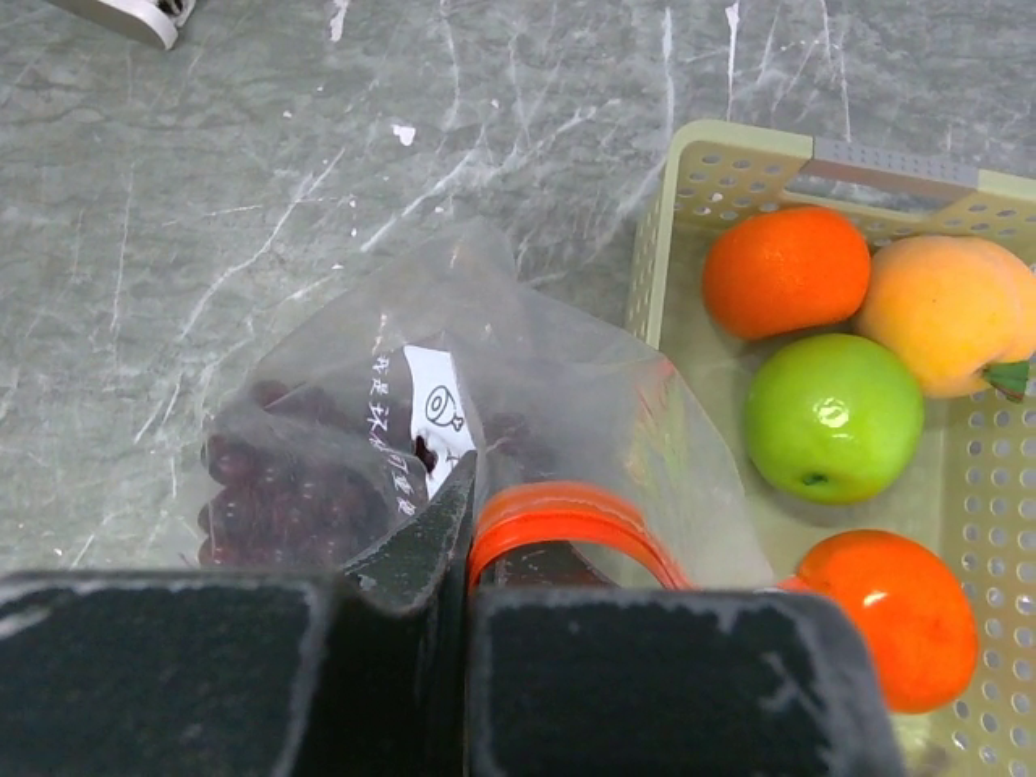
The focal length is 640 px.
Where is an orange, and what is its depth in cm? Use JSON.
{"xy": [789, 271], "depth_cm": 28.7}
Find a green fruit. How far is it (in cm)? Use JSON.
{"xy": [832, 405], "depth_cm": 27.8}
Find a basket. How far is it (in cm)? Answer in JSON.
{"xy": [962, 501], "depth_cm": 33.8}
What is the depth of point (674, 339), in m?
0.345
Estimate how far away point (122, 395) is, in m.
0.317
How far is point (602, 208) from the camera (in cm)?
35.1
